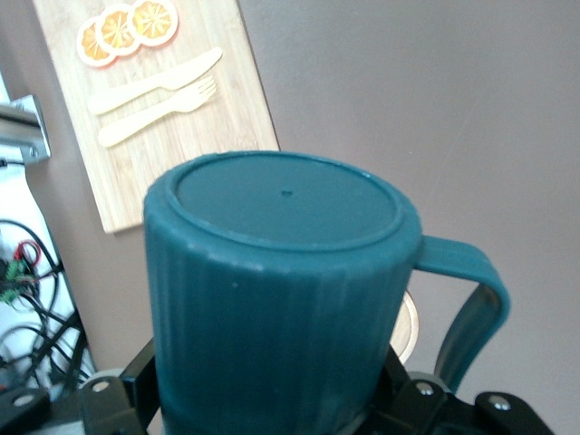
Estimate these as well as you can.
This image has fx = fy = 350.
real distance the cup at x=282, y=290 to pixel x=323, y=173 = 48mm
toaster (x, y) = no toaster in view
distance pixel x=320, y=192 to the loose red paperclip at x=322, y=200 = not found
